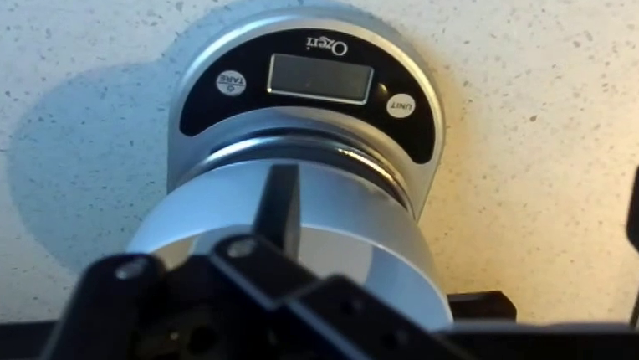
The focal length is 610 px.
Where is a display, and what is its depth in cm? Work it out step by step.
Pixel: (304, 77)
Endpoints: (270, 72), (370, 86)
Apparent size = √((370 - 270)² + (86 - 72)²) = 101 px
True size ≈ 5.2 cm
Distance = focal length · true size / apparent size = 610 · 5.2 / 101 = 31.4 cm
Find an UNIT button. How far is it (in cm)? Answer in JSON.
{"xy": [401, 102], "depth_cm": 32.6}
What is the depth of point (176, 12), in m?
0.315
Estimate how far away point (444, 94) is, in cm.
35.1
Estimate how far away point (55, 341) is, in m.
0.091
